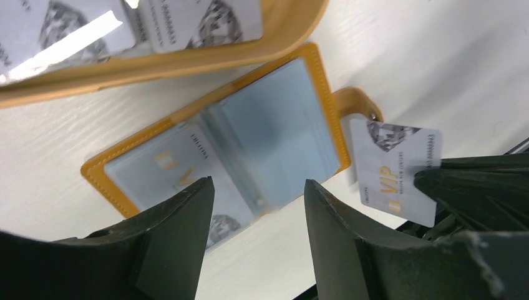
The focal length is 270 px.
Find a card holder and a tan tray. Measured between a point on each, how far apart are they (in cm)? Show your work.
Card holder: at (254, 137), depth ≈ 17.5 cm
Tan tray: at (291, 15), depth ≈ 14.6 cm
Gap across the image ≈ 6.7 cm
Depth gap = 17.5 - 14.6 = 2.9 cm
Total distance = √(gap across the image² + depth gap²) = √(6.7² + 2.9²) = 7.3 cm
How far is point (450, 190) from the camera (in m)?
0.151
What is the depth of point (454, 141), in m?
0.265
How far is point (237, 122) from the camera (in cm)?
16.7
